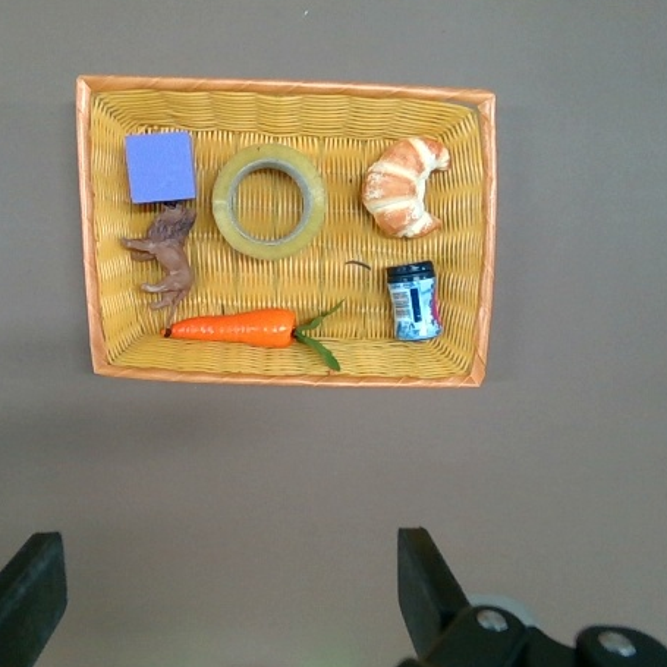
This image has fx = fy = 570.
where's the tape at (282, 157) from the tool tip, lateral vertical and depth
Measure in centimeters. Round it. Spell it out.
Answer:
right by three centimetres, up by eighteen centimetres, forward by forty centimetres
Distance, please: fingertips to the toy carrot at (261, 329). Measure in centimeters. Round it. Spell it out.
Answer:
forty-three centimetres
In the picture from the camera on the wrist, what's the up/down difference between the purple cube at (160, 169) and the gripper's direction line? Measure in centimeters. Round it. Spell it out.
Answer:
up by seventeen centimetres
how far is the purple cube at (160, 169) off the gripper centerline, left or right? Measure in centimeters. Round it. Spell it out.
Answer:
left by nine centimetres
